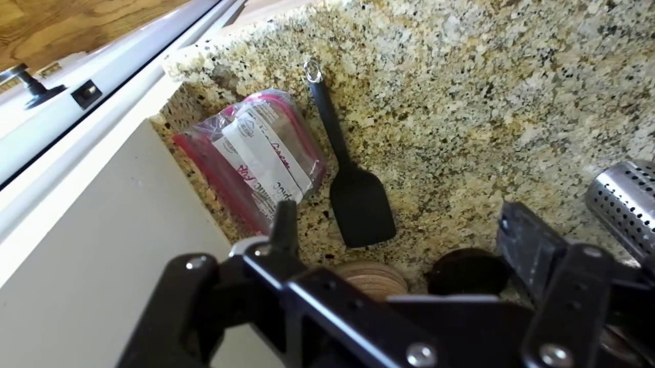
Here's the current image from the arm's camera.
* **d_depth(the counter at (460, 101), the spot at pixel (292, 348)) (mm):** 455
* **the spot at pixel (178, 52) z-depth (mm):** 504
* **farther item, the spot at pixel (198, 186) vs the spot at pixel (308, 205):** spot at pixel (308, 205)
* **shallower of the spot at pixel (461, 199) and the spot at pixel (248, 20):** spot at pixel (248, 20)
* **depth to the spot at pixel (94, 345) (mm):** 296
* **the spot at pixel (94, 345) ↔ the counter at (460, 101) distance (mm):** 522
